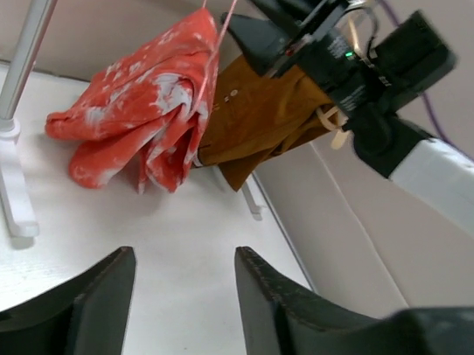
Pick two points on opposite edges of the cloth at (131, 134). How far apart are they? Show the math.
Actual span ≈ 26.8 cm
Edges: (70, 174), (215, 80)
Span in the image = √((215 − 70)² + (174 − 80)²) = 173 px
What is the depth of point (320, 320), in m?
0.068
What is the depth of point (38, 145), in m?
0.547
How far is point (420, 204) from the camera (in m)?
0.658
